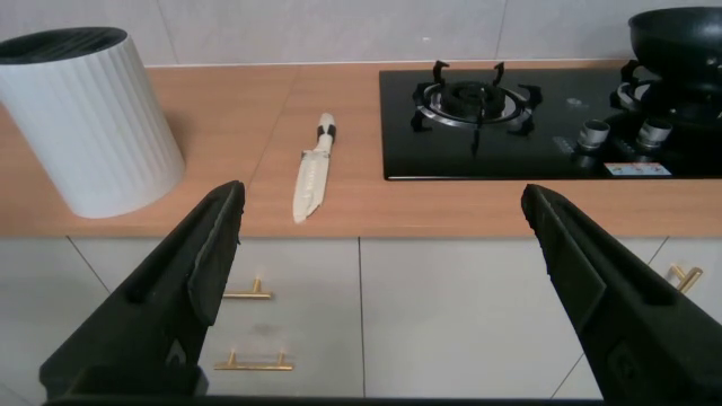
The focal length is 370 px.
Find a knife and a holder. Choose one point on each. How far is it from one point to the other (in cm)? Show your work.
Knife: at (314, 169), depth ≈ 52.9 cm
Holder: at (91, 118), depth ≈ 40.7 cm
Difference in the image plane ≈ 23.6 cm
Depth difference = 52.9 - 40.7 = 12.2 cm
Total distance = √(difference in the image plane² + depth difference²) = √(23.6² + 12.2²) = 26.6 cm
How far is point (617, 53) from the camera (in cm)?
88.8
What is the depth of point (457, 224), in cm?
45.9
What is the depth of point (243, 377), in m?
0.80
